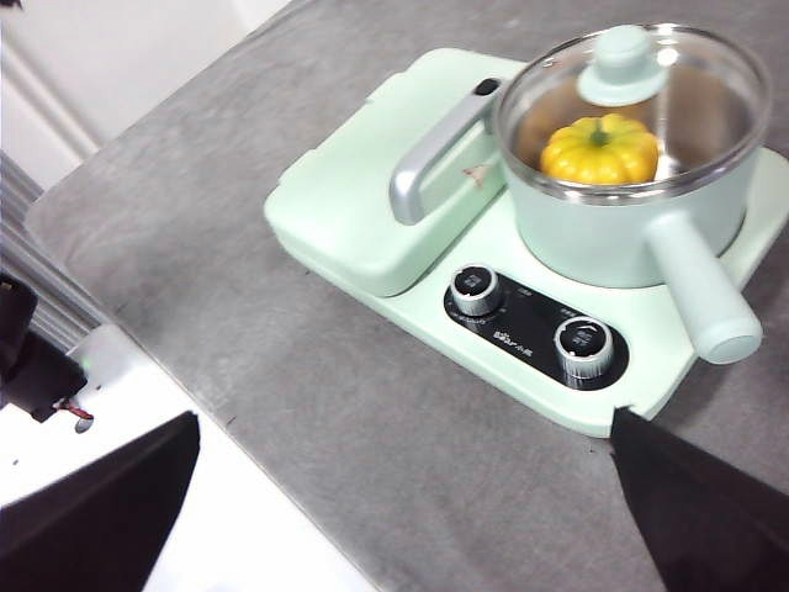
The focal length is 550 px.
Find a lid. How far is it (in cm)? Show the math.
Pixel: (678, 79)
Edge pixels: (623, 27), (644, 201)
Apparent size = √((644 - 623)² + (201 - 27)²) = 175 px
Real size ≈ 10.3 cm
Distance from the camera = focal length · real size / apparent size = 550 · 10.3 / 175 = 32.4 cm
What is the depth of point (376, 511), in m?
0.383
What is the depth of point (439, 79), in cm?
51.4
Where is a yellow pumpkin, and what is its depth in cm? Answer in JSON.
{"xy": [609, 148], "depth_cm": 38.0}
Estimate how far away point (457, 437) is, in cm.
39.8
